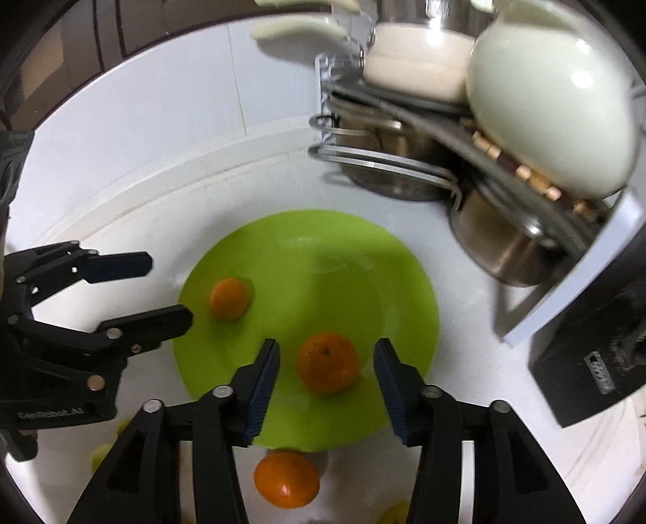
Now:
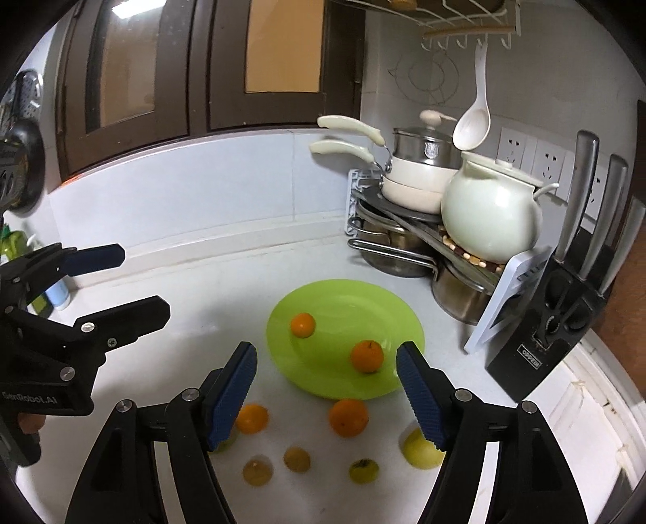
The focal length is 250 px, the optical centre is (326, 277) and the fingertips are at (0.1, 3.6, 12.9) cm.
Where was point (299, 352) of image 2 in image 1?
[225, 343]
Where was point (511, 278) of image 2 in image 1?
[625, 236]
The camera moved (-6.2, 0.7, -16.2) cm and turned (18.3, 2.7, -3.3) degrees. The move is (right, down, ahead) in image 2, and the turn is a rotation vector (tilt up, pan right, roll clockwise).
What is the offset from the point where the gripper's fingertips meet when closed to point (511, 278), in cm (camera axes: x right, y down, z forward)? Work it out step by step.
In image 1: (625, 236)
Lens distortion: too large to triangulate
Depth ≈ 22.4 cm
Right of the camera ≈ 20.8 cm
Down from the camera ≈ 0.1 cm
Offset = (right, down, depth) − fingertips = (20.8, 0.1, 22.4) − (0.1, 3.6, 12.9) = (20.7, -3.5, 9.5) cm
If I closed now, would that point be between the fingertips? no
